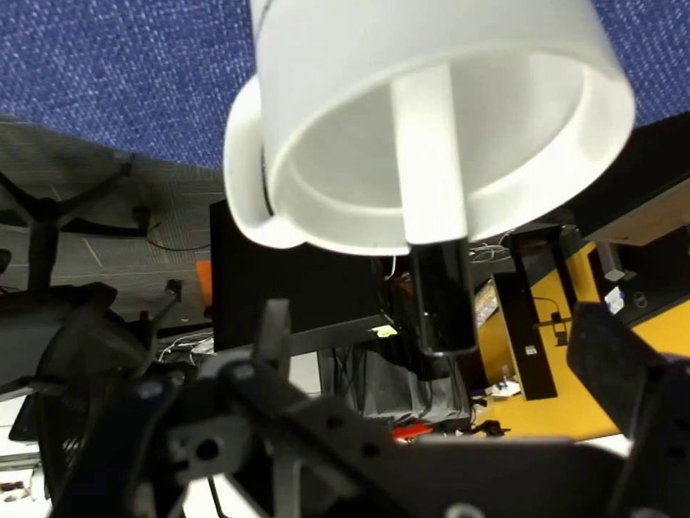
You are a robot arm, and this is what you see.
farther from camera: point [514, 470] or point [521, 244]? Point [521, 244].
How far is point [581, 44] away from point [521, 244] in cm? 275 cm.
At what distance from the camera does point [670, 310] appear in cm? 194 cm.
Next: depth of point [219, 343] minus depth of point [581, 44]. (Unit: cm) 151 cm.
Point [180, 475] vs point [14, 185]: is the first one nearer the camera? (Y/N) Y.
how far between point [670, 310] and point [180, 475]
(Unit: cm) 220 cm.
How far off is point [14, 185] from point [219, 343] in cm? 72 cm.
